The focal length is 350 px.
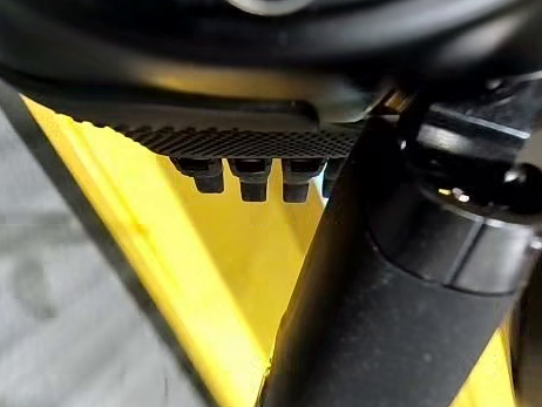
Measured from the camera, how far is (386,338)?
0.075 meters

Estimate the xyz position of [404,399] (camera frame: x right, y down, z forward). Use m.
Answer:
(0.032, 0.047, 0.081)

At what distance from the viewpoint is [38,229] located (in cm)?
55.9

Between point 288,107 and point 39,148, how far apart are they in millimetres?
628

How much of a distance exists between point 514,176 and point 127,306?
2.230 feet

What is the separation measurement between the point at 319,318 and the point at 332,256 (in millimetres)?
15

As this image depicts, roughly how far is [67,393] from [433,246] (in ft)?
2.196

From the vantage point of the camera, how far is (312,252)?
3.35 inches

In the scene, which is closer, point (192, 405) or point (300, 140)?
point (300, 140)

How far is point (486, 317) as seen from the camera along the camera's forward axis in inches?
2.72

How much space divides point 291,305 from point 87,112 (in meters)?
0.064

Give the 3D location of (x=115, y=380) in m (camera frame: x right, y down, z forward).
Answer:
(-0.268, 0.306, 0.611)

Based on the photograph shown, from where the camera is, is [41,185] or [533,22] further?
[41,185]

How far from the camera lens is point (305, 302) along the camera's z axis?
0.278ft

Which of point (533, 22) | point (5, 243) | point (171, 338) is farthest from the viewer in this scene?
point (171, 338)

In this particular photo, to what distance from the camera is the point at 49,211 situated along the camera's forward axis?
1.885ft

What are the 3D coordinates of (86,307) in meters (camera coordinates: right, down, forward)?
(-0.305, 0.173, 0.593)

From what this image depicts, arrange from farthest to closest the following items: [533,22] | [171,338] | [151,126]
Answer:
[171,338] > [151,126] > [533,22]

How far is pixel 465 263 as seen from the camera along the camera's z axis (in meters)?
0.064

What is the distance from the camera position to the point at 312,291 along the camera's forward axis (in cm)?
8.3

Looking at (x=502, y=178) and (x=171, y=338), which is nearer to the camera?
(x=502, y=178)

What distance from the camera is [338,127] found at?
0.079 m
